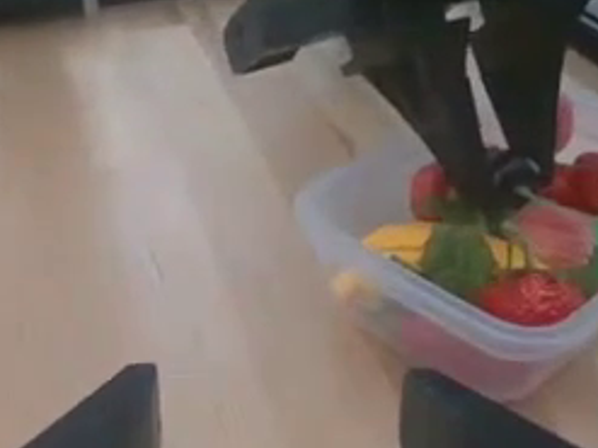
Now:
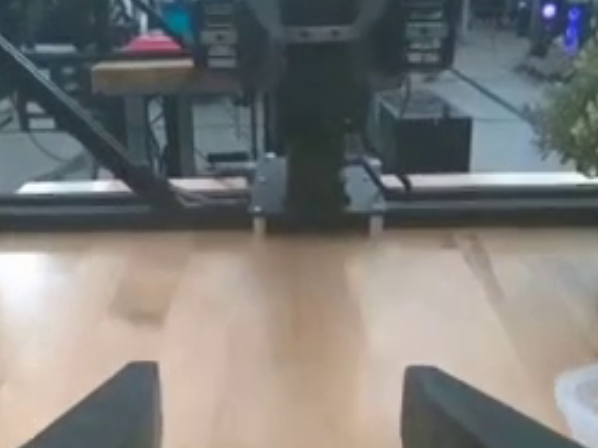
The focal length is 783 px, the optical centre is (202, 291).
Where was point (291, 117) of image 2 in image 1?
out of view
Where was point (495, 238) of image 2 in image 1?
[224, 5]
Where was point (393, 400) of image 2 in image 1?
[126, 231]
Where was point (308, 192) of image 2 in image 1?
out of view
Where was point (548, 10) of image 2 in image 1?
out of view
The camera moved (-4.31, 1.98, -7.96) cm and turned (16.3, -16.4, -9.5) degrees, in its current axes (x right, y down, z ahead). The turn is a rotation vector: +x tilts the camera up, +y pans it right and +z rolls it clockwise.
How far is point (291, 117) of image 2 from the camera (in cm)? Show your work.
In image 1: out of view, so can't triangulate
Estimated depth ≈ 71.5 cm
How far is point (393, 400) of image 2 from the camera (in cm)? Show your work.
In image 1: (126, 231)
Lens distortion: small
Without the rotation = (126, 231) rotated by (-16.3, 16.4, 9.5) degrees = (346, 465)
Parallax in y = 465 - 400 = 65 px
Pixels from centre = 465 - 291 = 174 px
Depth = (focal length * move down - pixels from centre * move ahead) / parallax = (783 * 1.98 - 174 * (-7.96)) / 65 = (1550.34 - (-1385.04)) / 65 = 2935.38 / 65 = 45.2 cm
